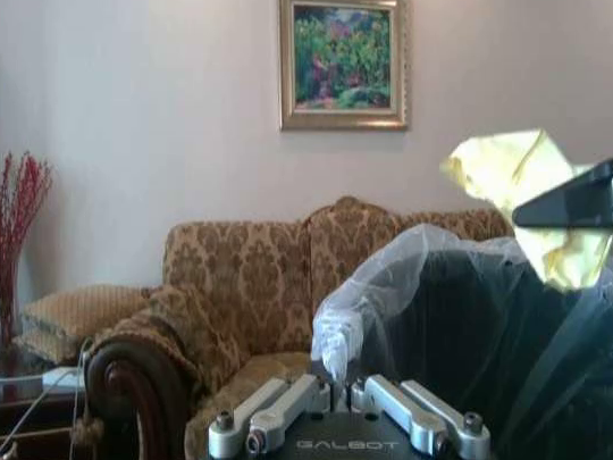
Question: Give me the depth of the gilt-framed landscape painting near (345, 55). (in feet) Tell me briefly.
Answer: 7.6 feet, roughly.

Question: How far is the point at (569, 139) from me, looking through this camera in feet? Tell me briefly.
Answer: Roughly 8.2 feet.

Question: Find the real distance, not the image one, between the gilt-framed landscape painting near (345, 55) and the point at (78, 248). (in feet) Tell me briefly.
Answer: About 5.8 feet.

